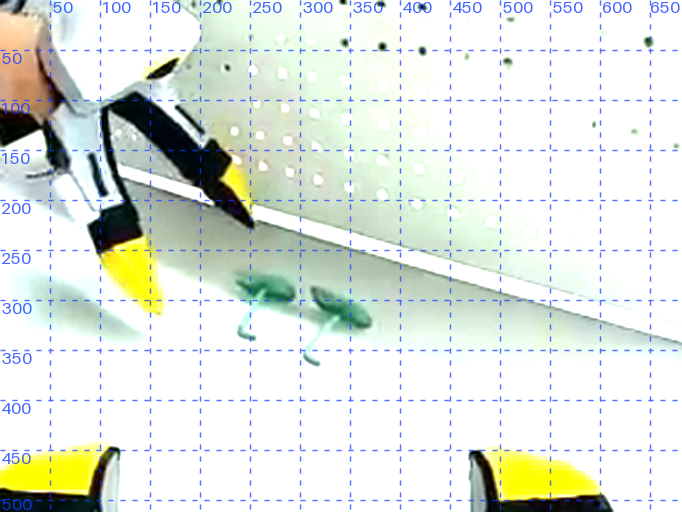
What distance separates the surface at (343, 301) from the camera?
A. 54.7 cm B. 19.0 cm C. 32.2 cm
C
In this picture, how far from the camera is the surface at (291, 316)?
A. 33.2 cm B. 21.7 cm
A
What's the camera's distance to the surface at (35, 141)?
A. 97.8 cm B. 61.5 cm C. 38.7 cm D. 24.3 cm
B
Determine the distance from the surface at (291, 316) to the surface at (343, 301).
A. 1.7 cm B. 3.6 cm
B
